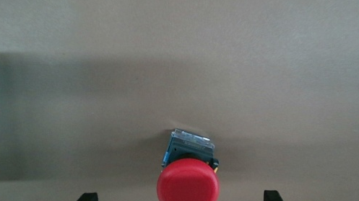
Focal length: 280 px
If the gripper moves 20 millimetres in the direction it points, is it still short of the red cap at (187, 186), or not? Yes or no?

no

